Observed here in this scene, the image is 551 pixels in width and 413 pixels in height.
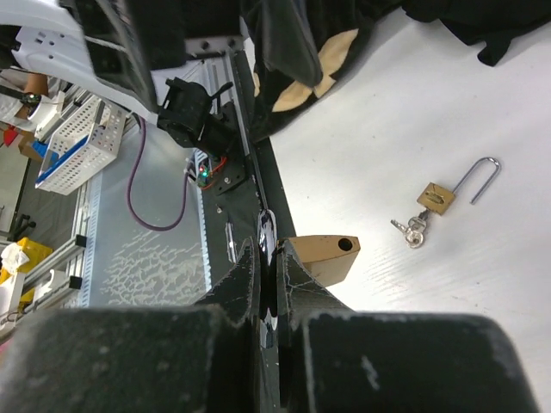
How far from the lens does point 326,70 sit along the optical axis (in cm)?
49.8

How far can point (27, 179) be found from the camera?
414.7 centimetres

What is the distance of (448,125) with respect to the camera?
39.1 centimetres

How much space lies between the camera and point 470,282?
32.2 cm

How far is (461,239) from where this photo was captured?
0.340 meters

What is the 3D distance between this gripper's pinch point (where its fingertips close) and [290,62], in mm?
125

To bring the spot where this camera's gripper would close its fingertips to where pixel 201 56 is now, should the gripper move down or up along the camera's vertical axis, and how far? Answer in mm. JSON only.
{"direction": "up", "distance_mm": 124}

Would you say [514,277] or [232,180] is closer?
[514,277]

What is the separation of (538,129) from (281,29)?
292 mm

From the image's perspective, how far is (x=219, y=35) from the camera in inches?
9.43

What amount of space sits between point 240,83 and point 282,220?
1.126ft

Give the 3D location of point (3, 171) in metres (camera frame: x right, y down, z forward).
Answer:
(-3.364, -0.444, 4.108)

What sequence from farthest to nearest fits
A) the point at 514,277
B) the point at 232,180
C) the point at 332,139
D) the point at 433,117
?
the point at 232,180 > the point at 332,139 > the point at 433,117 > the point at 514,277

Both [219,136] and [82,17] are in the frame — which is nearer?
[82,17]

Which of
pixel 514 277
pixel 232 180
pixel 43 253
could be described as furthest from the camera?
pixel 43 253

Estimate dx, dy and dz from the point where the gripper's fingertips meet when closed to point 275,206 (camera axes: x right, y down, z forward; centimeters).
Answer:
(0.3, -1.9, 35.9)

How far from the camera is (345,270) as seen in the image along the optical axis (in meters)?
0.213

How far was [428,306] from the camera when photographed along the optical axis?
33.6 cm

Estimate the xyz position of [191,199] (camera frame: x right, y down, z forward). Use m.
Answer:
(-0.156, -0.016, 0.625)

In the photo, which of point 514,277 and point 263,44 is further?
point 514,277

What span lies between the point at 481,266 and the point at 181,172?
1.781 ft

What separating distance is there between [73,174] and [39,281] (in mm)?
294

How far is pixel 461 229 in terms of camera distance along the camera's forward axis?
34.3 cm

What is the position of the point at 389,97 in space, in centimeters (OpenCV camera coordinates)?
(15.5, -14.9, 45.3)

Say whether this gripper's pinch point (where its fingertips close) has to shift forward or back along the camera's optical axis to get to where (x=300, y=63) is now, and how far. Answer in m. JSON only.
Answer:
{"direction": "forward", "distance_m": 0.053}

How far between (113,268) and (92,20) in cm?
61.1
